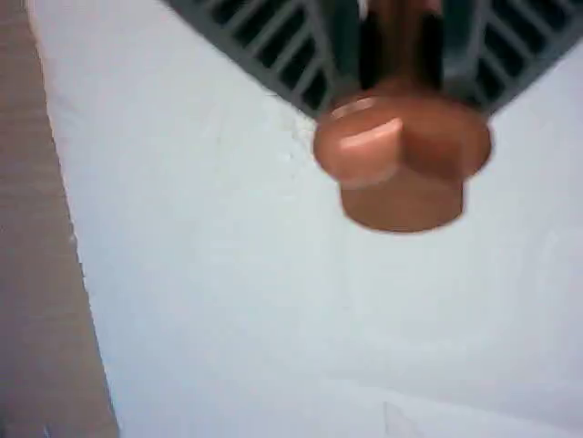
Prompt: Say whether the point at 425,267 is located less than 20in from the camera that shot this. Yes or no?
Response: yes

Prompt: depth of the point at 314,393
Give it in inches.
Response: Approximately 10.4in.

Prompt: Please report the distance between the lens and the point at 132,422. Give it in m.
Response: Approximately 0.226m.

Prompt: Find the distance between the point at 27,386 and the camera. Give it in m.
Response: It's about 0.214m away.

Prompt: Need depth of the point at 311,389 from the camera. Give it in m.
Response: About 0.264m from the camera.

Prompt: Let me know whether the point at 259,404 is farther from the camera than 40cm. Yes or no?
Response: no

